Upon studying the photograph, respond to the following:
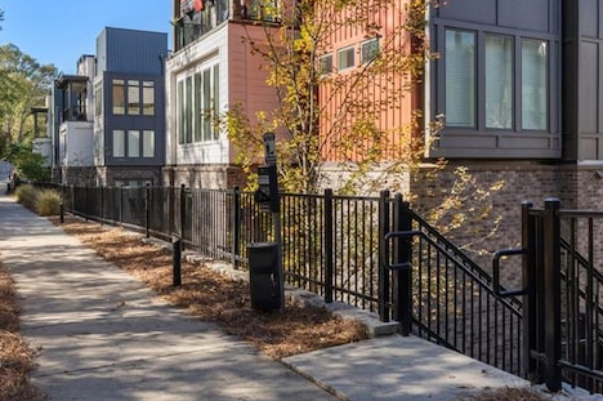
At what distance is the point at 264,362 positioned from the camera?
514 cm

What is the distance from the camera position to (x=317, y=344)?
18.0 ft

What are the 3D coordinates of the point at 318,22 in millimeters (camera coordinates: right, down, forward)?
(222, -2270, 7903)

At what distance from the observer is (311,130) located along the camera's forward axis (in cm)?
834

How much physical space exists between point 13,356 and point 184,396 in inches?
70.8

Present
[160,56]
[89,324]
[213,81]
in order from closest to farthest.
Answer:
[89,324]
[213,81]
[160,56]

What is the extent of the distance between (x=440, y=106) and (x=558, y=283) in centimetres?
682

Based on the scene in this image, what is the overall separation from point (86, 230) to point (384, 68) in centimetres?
1192

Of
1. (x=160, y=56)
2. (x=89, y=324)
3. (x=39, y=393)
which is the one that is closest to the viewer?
(x=39, y=393)

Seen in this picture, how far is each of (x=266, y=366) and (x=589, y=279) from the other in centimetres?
255

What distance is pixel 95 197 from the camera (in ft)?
67.8

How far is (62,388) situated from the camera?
456cm

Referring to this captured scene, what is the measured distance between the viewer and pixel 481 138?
11.1m

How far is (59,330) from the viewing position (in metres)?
6.30

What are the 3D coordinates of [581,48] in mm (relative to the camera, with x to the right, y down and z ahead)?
(5403, -2932, 11959)

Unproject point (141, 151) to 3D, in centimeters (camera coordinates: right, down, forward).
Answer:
(-1008, -308, 3922)

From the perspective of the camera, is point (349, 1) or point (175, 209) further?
point (175, 209)

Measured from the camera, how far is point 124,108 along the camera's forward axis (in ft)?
126

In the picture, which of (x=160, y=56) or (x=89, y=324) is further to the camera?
(x=160, y=56)

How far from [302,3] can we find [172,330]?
438cm

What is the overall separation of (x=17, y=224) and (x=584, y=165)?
55.2 ft

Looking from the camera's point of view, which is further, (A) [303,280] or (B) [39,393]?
(A) [303,280]

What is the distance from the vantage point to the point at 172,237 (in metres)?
12.5
